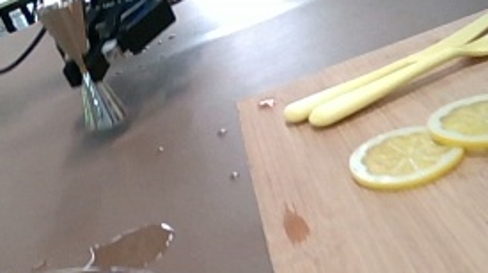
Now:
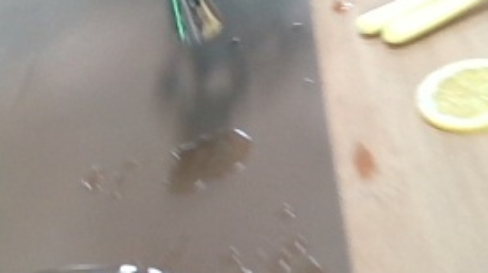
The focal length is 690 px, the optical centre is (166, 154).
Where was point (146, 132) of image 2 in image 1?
[60, 235]
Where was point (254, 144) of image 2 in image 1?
[175, 234]
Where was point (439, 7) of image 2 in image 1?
[362, 92]
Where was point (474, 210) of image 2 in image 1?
[419, 254]
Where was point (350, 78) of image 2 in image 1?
[277, 159]
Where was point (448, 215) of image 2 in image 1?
[391, 263]
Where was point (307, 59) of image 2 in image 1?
[233, 156]
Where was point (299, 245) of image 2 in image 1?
out of view
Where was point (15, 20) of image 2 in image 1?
out of view
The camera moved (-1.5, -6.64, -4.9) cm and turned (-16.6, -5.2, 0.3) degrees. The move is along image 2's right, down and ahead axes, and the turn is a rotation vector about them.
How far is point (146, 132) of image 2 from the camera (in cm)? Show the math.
In image 1: (60, 235)
Lens distortion: small
Without the rotation = (60, 235) rotated by (16.6, 5.2, -0.3) degrees = (123, 34)
Parallax in y = 34 - 132 = -98 px
Pixels from centre = 34 - 154 = -120 px
Depth = (focal length * move down - pixels from centre * move ahead) / parallax = (690 * (-6.64) - (-120) * (-4.9)) / (-98) = (-4581.6 - 588) / (-98) = -5169.6 / (-98) = 52.8 cm
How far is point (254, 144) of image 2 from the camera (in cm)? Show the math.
In image 1: (175, 234)
Lens distortion: small
Without the rotation = (175, 234) rotated by (16.6, 5.2, -0.3) degrees = (239, 32)
Parallax in y = 32 - 144 = -112 px
Pixels from centre = 32 - 154 = -122 px
Depth = (focal length * move down - pixels from centre * move ahead) / parallax = (690 * (-6.64) - (-122) * (-4.9)) / (-112) = (-4581.6 - 597.8) / (-112) = -5179.4 / (-112) = 46.2 cm
